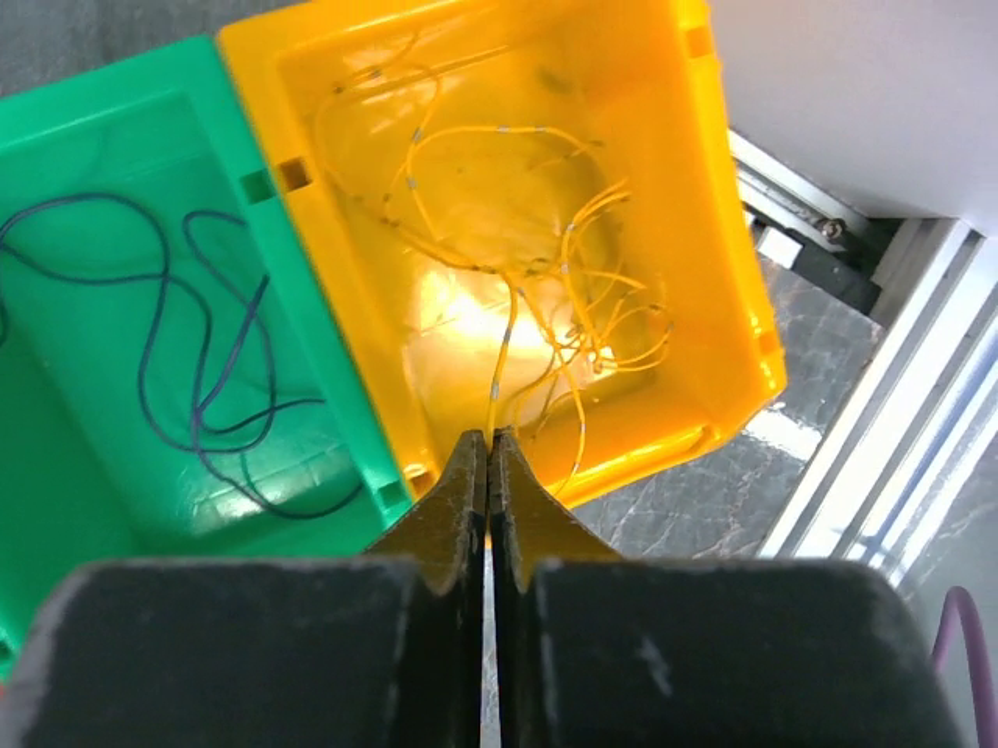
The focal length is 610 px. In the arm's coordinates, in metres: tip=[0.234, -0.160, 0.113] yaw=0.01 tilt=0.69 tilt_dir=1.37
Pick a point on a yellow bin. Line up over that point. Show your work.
Yellow bin: pixel (725, 298)
Spot straight below the gripper: (447, 369)
Gap right in the image ~ 0.078 m
Gap up in the image ~ 0.032 m
Image right, in the arm's axes = (cos(yaw), sin(yaw)) = (cos(0.01), sin(0.01)) = (1.000, 0.010)
Image up, in the arm's axes = (-sin(yaw), cos(yaw)) = (-0.010, 1.000)
Move = gap right * image right + gap up * image up = 0.078 * (1.000, 0.010) + 0.032 * (-0.010, 1.000) = (0.078, 0.033) m
Target = tip + move = (0.234, -0.160) + (0.078, 0.033) = (0.312, -0.127) m
Distance to move = sqrt(0.078**2 + 0.033**2) = 0.085 m
Lined up to begin with (within 0.02 m)? 0.085 >= 0.02, so no
